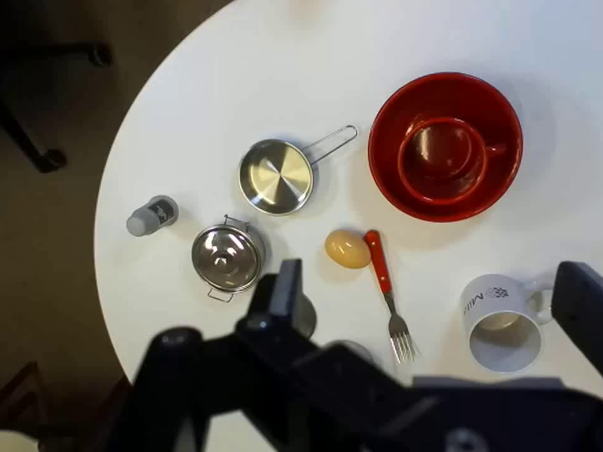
Distance from camera to the lid seen at [309, 317]: does it exceed 40 inches? Write 1 for yes and 0 for no.
0
whats closer to the camera the red-handled fork seen at [380, 263] or the red bowl seen at [446, 85]
red bowl
Measured from the camera, is the egg seen at [348, 248] farther than the spot at pixel [34, 195]? Write 1 for yes and 0 for no.
0
depth from camera for the red cup seen at [443, 159]
(in inches) Digits only.
21.2
Who is nearer to the camera, the spot at pixel [521, 255] or the spot at pixel [41, 353]?
spot at pixel [521, 255]
